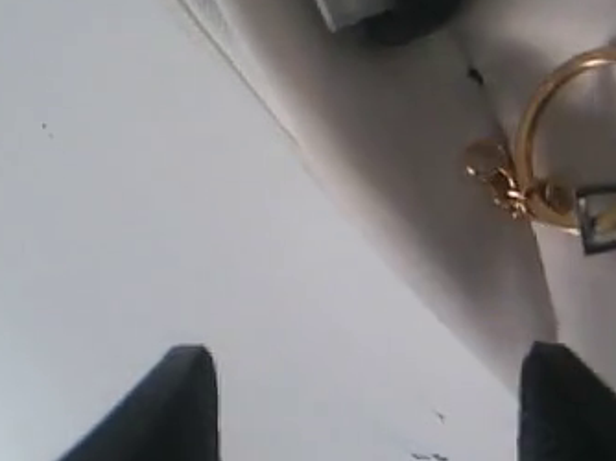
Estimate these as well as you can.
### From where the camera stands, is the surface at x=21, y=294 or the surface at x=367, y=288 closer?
the surface at x=367, y=288

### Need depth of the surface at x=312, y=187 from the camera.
355 mm

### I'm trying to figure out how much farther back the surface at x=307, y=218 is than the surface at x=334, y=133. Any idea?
194 mm

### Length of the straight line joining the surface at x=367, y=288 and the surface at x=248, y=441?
84 mm

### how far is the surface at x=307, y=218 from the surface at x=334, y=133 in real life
194 mm

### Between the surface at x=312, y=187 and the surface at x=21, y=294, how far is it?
152 mm

